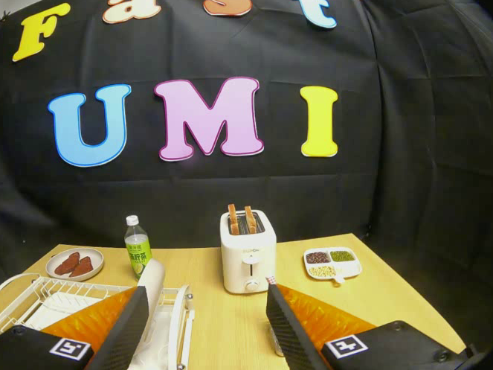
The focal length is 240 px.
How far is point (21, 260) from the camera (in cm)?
85.7
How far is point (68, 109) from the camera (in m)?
0.712
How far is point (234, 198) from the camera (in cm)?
83.5
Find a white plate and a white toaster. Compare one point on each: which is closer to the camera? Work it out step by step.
White plate: pixel (88, 252), depth ~ 73.8 cm
White toaster: pixel (250, 246), depth ~ 49.1 cm
Compare the depths: 49.1 < 73.8
Closer to the camera: white toaster
